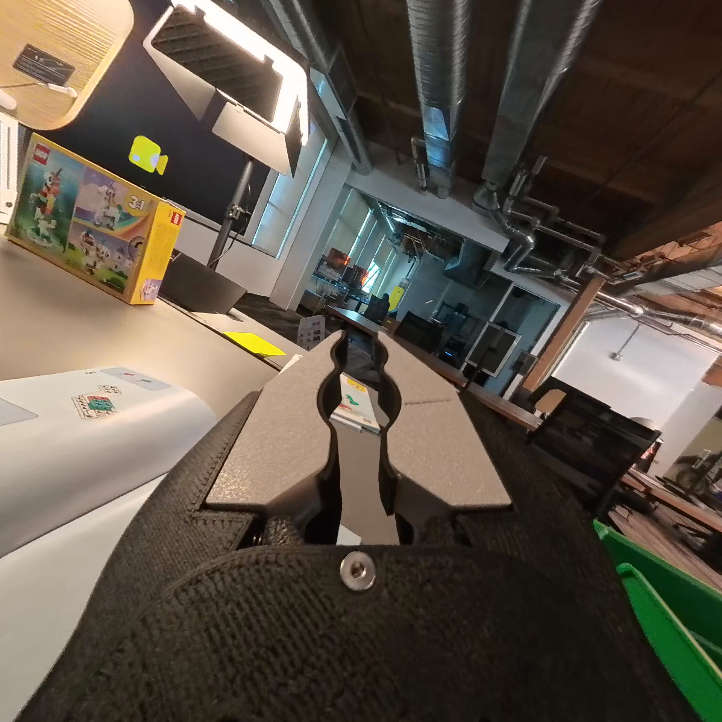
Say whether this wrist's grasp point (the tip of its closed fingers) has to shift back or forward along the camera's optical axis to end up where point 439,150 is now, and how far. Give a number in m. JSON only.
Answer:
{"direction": "forward", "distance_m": 3.367}

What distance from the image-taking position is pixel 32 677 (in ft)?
0.314

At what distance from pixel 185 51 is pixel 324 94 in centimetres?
399.8

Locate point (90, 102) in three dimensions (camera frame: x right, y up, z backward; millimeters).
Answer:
(-1074, 1026, -1204)

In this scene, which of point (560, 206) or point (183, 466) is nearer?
point (183, 466)

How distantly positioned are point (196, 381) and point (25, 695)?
239 mm

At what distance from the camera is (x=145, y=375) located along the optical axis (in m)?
0.245

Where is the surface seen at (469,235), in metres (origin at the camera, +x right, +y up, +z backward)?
(1.688, 1.964, -4.729)

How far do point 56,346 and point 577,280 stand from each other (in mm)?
5841

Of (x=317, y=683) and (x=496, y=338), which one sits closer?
(x=317, y=683)

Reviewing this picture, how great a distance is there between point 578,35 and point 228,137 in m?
2.494

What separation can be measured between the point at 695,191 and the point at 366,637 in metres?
4.559

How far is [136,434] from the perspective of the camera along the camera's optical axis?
18.2 centimetres

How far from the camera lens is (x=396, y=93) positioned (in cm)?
353.9

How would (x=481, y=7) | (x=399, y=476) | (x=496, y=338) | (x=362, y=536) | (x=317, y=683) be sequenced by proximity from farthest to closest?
(x=481, y=7) → (x=496, y=338) → (x=362, y=536) → (x=399, y=476) → (x=317, y=683)

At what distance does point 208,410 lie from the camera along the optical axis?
0.771ft

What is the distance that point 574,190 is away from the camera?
147.19 inches

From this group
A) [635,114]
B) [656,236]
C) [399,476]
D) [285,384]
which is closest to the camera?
[399,476]

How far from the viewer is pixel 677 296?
4.414 m

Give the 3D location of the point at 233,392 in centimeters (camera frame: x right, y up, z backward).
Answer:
(-13.5, -3.3, -32.1)

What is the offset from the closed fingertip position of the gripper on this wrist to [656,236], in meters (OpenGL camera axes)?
(3.191, 1.331, -3.115)

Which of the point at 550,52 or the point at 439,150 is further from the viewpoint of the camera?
the point at 439,150

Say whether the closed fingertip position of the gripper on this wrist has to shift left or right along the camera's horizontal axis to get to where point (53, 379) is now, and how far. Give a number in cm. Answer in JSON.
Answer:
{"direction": "left", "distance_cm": 20.7}

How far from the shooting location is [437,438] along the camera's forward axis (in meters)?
0.080

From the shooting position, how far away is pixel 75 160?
0.379 metres

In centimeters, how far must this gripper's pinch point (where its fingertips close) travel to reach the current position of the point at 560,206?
526.3

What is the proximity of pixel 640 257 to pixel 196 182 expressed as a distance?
502.7cm
